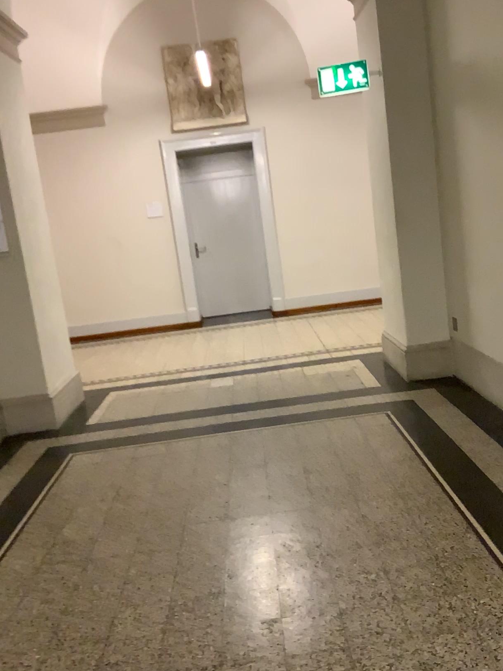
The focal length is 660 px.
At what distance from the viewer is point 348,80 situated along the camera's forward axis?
4749mm

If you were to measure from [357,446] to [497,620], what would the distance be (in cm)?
163

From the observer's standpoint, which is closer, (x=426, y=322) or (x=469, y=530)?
(x=469, y=530)

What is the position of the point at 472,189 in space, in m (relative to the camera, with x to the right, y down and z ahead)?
(1.34, -0.89, 3.97)

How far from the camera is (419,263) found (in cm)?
480

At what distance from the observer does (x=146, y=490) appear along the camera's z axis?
11.4 feet

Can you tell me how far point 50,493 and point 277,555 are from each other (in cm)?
151

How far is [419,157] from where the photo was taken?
468 cm

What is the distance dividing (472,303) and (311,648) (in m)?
2.75

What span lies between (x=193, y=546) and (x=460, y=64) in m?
3.07

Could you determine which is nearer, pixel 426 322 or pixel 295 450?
pixel 295 450

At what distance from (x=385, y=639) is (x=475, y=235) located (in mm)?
2665

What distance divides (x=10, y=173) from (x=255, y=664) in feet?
12.7

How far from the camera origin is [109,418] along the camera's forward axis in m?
4.81

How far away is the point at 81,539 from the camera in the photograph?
301 cm

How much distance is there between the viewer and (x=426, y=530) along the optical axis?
268 cm

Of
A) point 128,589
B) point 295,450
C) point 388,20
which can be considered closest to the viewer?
point 128,589

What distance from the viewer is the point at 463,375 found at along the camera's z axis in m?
4.68

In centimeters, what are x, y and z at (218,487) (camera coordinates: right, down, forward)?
(-17, 77, 340)

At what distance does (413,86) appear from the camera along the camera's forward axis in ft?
15.0

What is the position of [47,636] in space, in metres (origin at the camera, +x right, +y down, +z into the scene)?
(-0.71, 1.04, 2.34)

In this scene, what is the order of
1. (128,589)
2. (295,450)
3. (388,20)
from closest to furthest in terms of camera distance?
(128,589) → (295,450) → (388,20)
